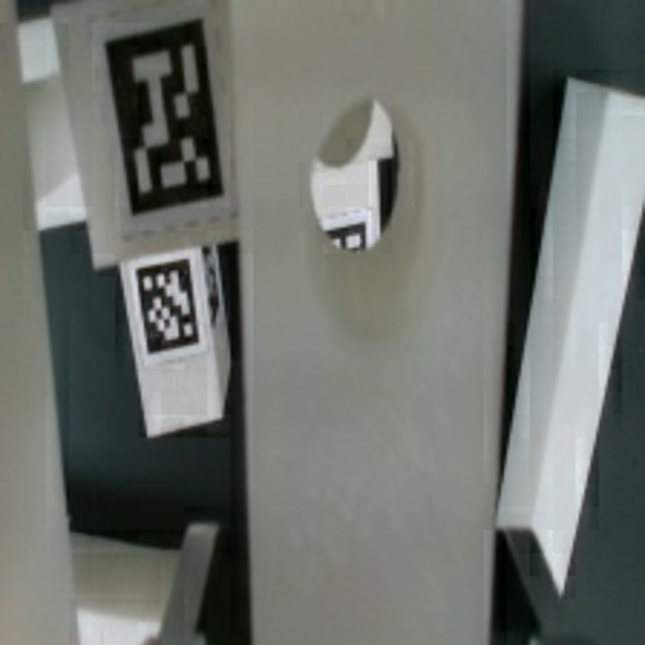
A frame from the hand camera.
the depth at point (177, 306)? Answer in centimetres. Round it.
18 centimetres
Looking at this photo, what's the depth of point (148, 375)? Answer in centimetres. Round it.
19 centimetres
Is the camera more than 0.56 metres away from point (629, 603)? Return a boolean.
false
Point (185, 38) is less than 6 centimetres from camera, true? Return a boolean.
false
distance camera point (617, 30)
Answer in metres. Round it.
0.19 metres
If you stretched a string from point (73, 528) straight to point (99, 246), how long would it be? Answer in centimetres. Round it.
17 centimetres
